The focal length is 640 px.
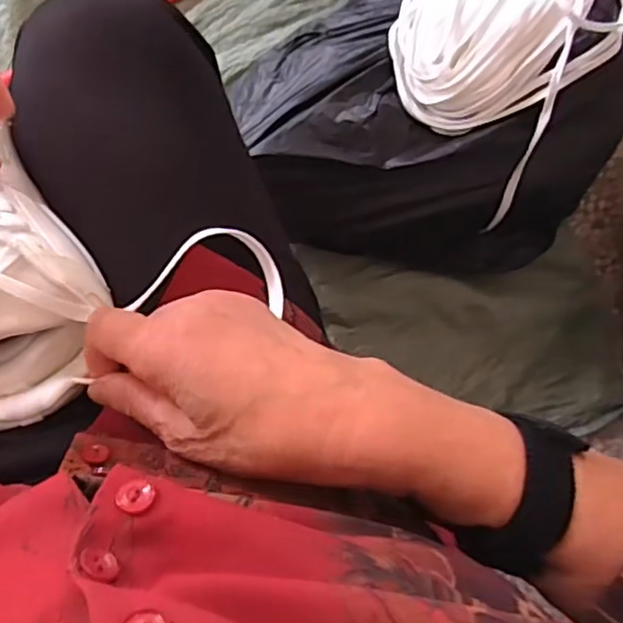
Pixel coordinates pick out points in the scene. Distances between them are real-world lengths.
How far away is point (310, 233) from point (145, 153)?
437mm

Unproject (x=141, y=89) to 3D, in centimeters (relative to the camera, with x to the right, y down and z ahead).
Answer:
(-10.1, -12.8, 35.7)

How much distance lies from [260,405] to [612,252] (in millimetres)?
790

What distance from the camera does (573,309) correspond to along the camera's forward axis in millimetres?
915

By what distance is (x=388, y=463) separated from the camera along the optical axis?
0.26 meters

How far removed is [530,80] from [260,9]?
0.38 meters

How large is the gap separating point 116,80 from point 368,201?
42.9 centimetres

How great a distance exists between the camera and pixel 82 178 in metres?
0.36

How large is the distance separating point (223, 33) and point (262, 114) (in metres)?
0.23

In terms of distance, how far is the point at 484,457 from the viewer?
26.8cm

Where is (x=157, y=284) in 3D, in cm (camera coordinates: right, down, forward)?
(-8.5, -1.5, 33.6)

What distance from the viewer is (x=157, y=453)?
0.914ft

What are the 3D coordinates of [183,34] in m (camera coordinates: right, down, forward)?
(-0.077, -0.161, 0.365)

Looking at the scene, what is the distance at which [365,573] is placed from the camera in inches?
7.79

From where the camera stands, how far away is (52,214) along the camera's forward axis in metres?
0.36

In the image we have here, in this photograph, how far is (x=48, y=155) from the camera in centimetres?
35.9

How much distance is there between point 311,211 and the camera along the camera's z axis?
75.9 centimetres
